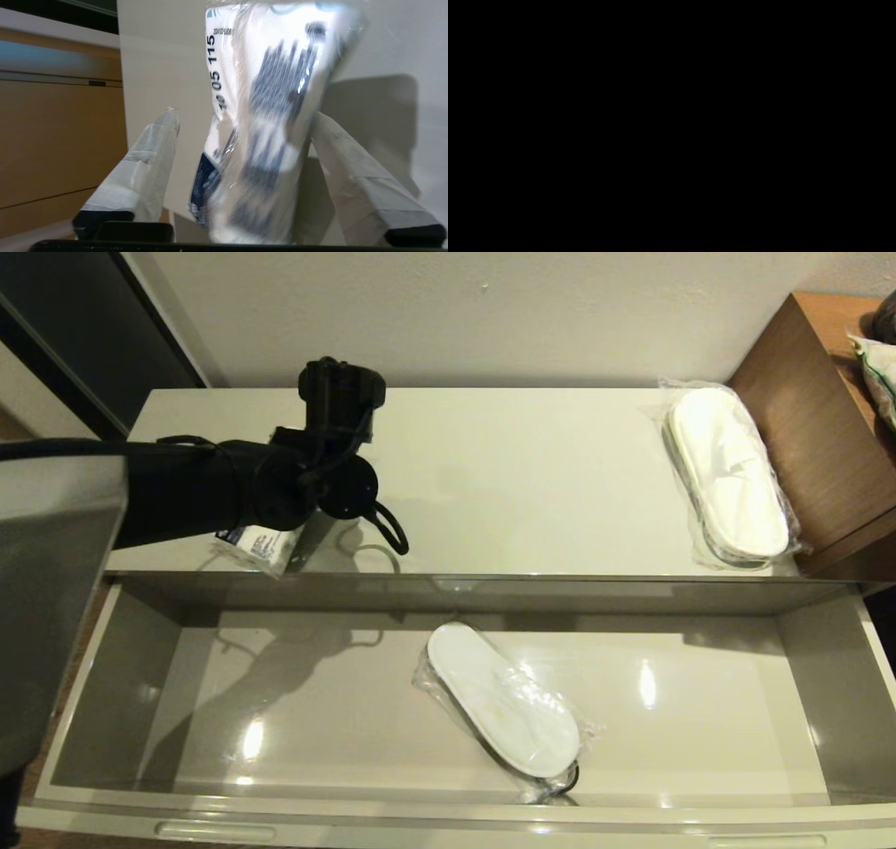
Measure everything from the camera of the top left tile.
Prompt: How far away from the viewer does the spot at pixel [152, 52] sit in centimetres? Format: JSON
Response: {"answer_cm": 31.9}

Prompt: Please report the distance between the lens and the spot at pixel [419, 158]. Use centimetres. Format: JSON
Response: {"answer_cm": 13.5}

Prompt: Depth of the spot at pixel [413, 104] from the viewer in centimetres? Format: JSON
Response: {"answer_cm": 13.5}

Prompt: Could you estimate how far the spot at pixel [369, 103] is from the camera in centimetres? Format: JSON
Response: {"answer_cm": 15.2}

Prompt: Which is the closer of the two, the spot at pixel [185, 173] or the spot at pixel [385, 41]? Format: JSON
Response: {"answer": "spot at pixel [385, 41]"}

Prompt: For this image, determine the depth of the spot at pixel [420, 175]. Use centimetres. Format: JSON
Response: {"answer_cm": 13.5}

